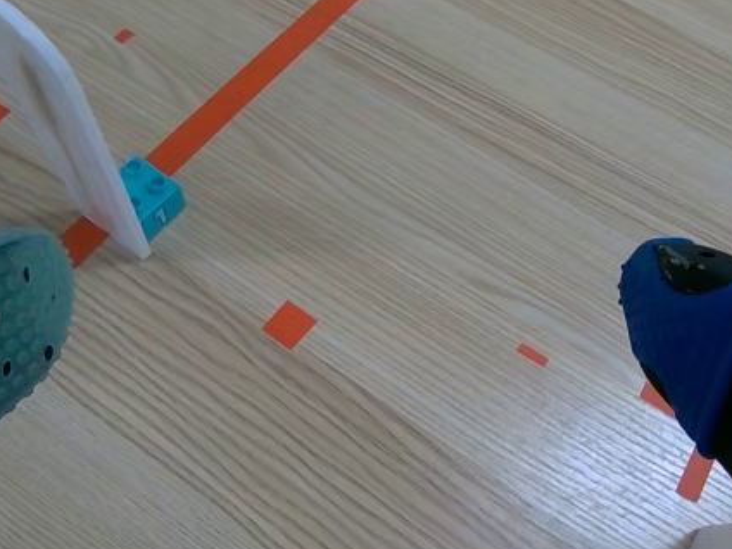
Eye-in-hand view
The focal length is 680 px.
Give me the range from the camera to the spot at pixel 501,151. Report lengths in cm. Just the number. 38.3
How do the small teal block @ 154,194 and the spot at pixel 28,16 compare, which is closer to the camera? small teal block @ 154,194
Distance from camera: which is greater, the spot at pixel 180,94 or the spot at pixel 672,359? spot at pixel 180,94
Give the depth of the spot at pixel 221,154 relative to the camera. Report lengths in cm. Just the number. 37.6
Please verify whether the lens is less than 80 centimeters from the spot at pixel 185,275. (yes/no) Yes
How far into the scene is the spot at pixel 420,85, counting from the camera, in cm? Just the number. 40.2
